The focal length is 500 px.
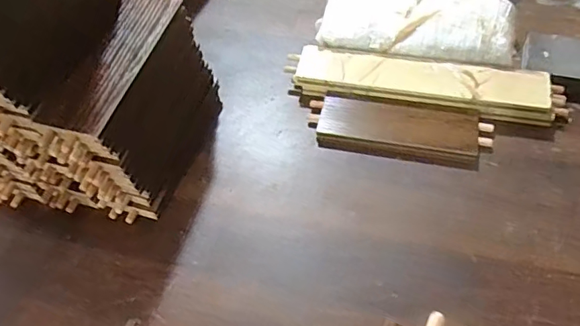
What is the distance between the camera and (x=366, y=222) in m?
0.513

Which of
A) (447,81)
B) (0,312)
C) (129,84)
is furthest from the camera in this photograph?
(447,81)

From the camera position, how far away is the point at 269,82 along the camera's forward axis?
626 mm

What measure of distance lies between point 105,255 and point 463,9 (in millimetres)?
481

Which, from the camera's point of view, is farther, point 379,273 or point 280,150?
point 280,150

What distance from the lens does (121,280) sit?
1.628ft

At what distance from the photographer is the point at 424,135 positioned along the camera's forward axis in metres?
0.549

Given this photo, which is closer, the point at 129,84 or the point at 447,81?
the point at 129,84

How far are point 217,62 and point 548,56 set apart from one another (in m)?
0.396

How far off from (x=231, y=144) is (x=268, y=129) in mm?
46

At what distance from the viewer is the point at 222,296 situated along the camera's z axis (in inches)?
19.20

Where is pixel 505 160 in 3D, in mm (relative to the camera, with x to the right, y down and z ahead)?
(234, -3, 544)

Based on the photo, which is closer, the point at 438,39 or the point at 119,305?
the point at 119,305

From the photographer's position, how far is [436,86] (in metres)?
0.573

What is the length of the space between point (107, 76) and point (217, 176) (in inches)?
6.55

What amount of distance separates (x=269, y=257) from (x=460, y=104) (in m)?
0.271

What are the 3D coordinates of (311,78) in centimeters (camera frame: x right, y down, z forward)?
(2.6, -10.0, 59.0)

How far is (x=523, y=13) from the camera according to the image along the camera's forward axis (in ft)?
2.152

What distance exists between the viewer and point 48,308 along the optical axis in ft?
1.577

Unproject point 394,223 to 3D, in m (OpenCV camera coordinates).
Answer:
(0.107, 0.061, 0.514)

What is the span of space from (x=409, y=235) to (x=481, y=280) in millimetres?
79

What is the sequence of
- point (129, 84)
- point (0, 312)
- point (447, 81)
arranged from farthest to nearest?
point (447, 81), point (0, 312), point (129, 84)

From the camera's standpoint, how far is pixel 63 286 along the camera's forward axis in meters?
0.491
